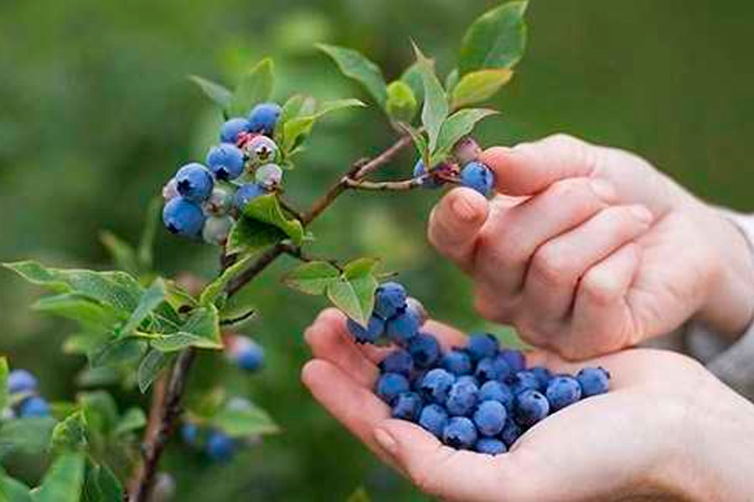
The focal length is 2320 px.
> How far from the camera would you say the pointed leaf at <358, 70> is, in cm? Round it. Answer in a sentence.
The camera sees the pointed leaf at <358, 70> at a depth of 104 cm.
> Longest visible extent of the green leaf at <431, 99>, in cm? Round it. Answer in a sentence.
The estimate for the length of the green leaf at <431, 99> is 4 cm.
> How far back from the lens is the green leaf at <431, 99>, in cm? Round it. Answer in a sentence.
Seen from the camera, the green leaf at <431, 99> lies at a depth of 94 cm.
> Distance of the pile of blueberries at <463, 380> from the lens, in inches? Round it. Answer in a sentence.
The pile of blueberries at <463, 380> appears at a camera distance of 39 in.
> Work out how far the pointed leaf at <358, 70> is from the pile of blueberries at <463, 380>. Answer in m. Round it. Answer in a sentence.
The pointed leaf at <358, 70> and the pile of blueberries at <463, 380> sit about 0.15 m from each other.
